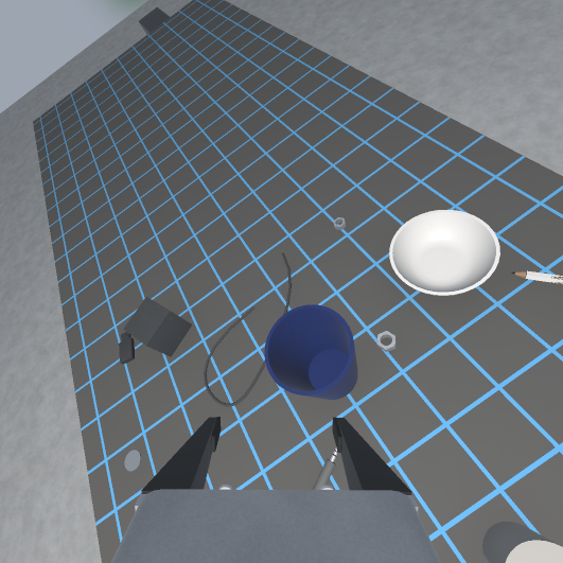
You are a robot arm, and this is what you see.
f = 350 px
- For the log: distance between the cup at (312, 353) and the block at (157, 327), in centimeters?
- Approximately 17.3 centimeters.
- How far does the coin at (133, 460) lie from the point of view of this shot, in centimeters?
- Approximately 36.5 centimeters.
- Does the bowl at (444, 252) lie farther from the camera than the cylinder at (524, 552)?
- Yes
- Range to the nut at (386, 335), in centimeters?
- Around 33.0 centimeters.
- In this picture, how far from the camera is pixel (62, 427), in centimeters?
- Its depth is about 139.9 centimeters.
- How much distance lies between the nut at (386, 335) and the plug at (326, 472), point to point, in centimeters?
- It's about 13.1 centimeters.
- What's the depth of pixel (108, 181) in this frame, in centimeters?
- Approximately 64.3 centimeters.
